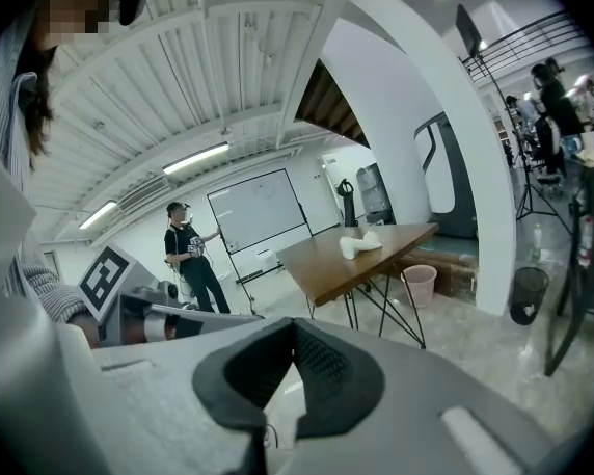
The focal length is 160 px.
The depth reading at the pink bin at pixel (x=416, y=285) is ninety-two centimetres.
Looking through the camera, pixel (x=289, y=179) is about two hundred twenty-six centimetres away.
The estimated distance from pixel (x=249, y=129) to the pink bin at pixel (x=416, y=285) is three hundred thirty-nine centimetres.
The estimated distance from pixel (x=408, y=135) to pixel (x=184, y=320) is two hundred two centimetres.
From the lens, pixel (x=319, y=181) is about four hundred three centimetres away.
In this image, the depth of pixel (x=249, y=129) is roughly two hundred fifty-eight centimetres.
